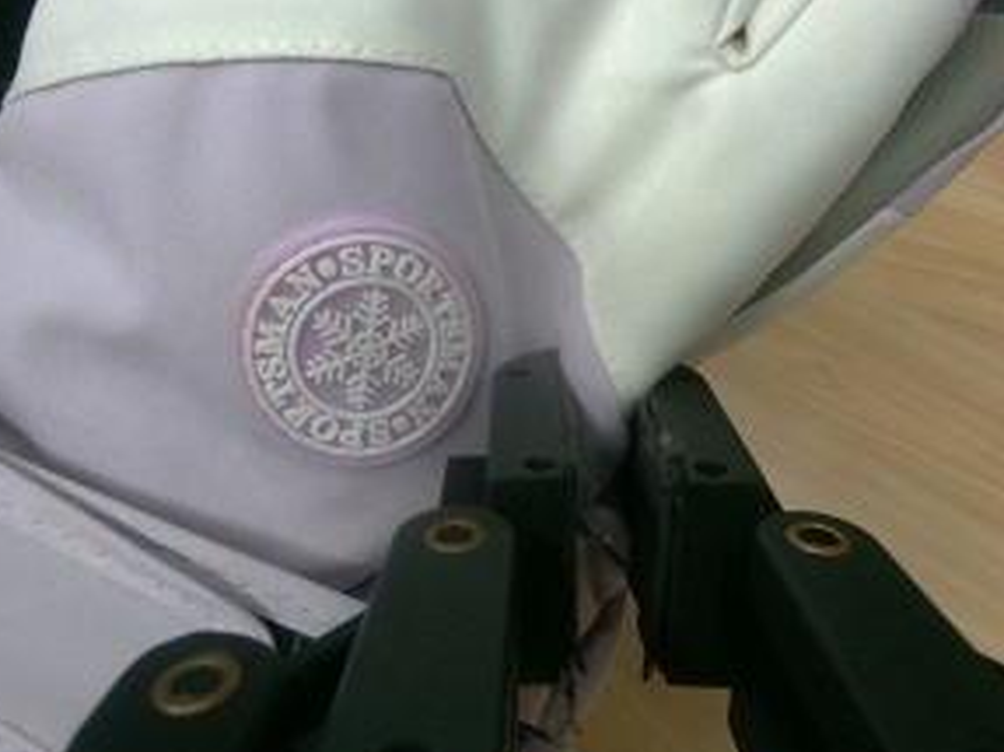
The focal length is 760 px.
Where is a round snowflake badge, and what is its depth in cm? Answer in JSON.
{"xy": [365, 344], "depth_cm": 9.0}
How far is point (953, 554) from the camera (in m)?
0.240
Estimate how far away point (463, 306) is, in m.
0.091
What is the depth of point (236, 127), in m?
0.086
